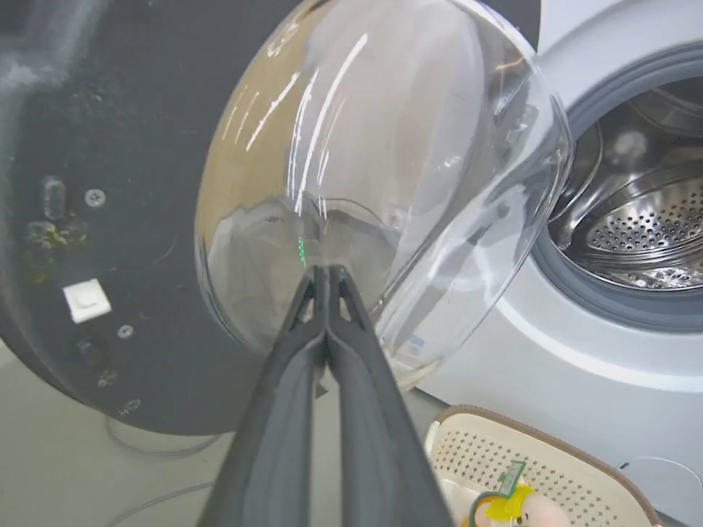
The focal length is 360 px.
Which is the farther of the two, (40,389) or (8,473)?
(40,389)

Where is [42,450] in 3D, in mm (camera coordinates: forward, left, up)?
(515, 479, -291)

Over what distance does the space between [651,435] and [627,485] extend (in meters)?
0.10

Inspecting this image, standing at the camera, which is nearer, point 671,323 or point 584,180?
point 671,323

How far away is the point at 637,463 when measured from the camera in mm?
553

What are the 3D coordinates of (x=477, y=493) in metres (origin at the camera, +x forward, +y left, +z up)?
(0.571, -0.198, -0.364)

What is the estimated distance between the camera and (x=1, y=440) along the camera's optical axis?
0.51 m

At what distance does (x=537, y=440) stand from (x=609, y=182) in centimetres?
47.8

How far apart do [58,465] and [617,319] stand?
2.732ft

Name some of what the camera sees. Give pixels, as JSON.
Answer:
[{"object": "bowl", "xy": [382, 146]}]

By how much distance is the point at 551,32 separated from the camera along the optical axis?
14.84 inches

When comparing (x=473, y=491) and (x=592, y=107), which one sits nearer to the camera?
(x=592, y=107)

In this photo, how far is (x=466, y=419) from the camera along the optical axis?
529mm

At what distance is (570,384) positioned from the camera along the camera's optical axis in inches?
21.43

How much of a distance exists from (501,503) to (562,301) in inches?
10.98

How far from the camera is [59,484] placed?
0.48 m

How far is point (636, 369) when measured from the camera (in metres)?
0.50

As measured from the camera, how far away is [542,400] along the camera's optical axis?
1.894 feet
